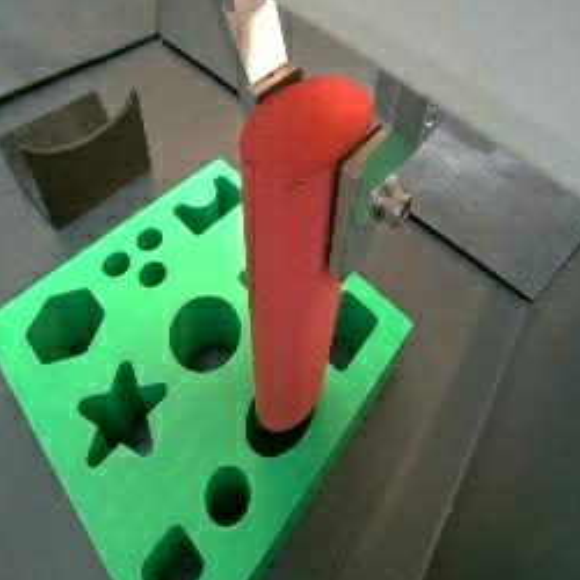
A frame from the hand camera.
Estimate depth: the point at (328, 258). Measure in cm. 14.0 centimetres
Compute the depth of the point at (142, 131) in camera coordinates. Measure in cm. 40.9 centimetres
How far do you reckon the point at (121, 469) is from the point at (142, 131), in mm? 299 millimetres
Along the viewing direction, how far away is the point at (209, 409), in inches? 9.3 inches
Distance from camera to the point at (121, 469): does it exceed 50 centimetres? no
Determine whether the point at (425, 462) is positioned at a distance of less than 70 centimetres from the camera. yes
